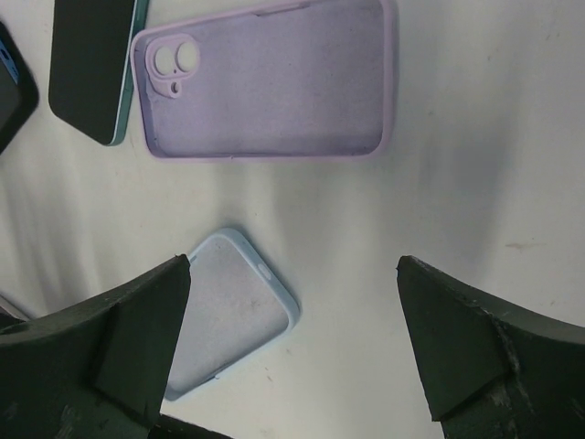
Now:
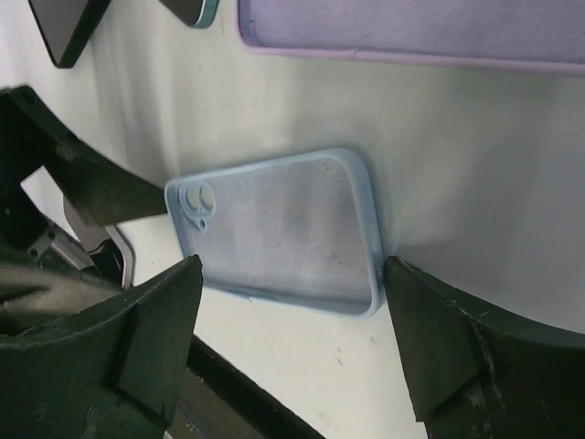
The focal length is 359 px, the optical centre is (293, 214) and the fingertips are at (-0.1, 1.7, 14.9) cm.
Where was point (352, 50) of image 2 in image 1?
[230, 156]
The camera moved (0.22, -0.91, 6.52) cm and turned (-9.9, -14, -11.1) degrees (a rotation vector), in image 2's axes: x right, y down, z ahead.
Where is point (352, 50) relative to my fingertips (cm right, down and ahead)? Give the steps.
Match in image 1: (230, 156)
Lens distortion: small
Without the rotation = (230, 156) rotated by (9.9, 14, 11.1) degrees = (336, 88)
Parallax in y = 88 - 50 = 38 px
Pixels from centre = 88 - 214 = -126 px
Depth = (focal length * move down - pixels from centre * move ahead) / parallax = (359 * (-0.91) - (-126) * 6.52) / 38 = (-326.69 - (-821.52)) / 38 = 494.83 / 38 = 13.0 cm
Right of the camera = (x - centre x) * depth / focal length = (352 - 293) * 13.0 / 359 = 2.1 cm
Down from the camera = (y - centre y) * depth / focal length = (50 - 214) * 13.0 / 359 = -5.9 cm
From the fingertips = (right, down, depth) - fingertips = (2.1, -5.9, 13.0) - (-0.1, 1.7, 14.9) = (2.2, -7.6, -1.9) cm
Would the fingertips close on that exact spot? no
